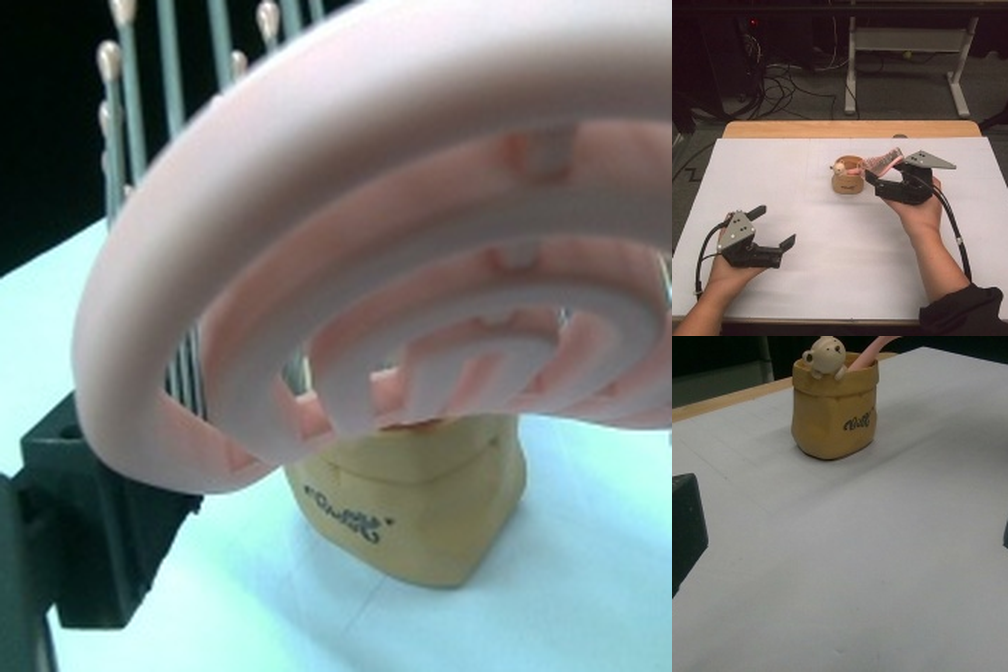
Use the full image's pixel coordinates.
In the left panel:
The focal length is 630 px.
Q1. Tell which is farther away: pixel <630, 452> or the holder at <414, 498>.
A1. Pixel <630, 452>

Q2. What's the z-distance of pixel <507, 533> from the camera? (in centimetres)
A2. Roughly 21.7 cm

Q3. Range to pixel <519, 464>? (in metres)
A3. Roughly 0.204 m

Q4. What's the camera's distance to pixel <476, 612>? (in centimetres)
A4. Roughly 19.9 cm

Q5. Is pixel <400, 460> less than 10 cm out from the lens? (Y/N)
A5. N

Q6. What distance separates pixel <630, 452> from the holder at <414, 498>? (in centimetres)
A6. Roughly 10.4 cm

